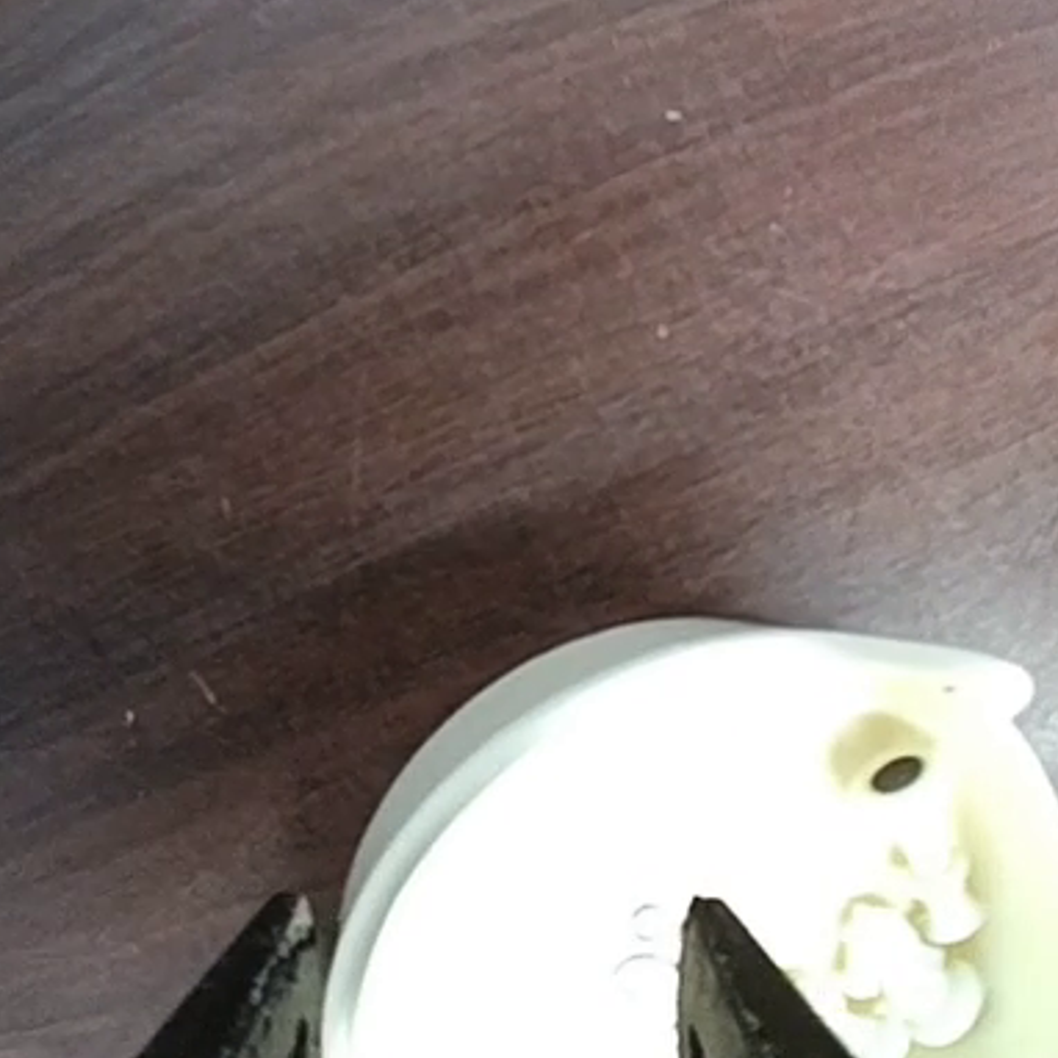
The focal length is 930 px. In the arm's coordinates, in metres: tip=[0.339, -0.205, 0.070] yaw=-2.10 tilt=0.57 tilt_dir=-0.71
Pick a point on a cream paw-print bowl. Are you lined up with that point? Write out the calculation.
Cream paw-print bowl: at (837, 785)
Going straight down, the gripper lands at: (470, 850)
Error right in the picture ≈ 0.063 m
Error up in the picture ≈ 0.005 m
Picture right, in the arm's axes = (cos(yaw), sin(yaw)) = (cos(-2.10), sin(-2.10)) = (-0.505, -0.863)
Picture up, in the arm's axes = (-sin(yaw), cos(yaw)) = (0.863, -0.505)
Move = error right · picture right + error up · picture up = 0.063 · (-0.505, -0.863) + 0.005 · (0.863, -0.505) = (-0.028, -0.057) m
Goal = tip + move = (0.339, -0.205) + (-0.028, -0.057) = (0.311, -0.262) m
Distance to move = √((-0.028)² + (-0.057)²) = 0.064 m
Lined up (within 0.02 m)? 0.064 ≥ 0.02, so no
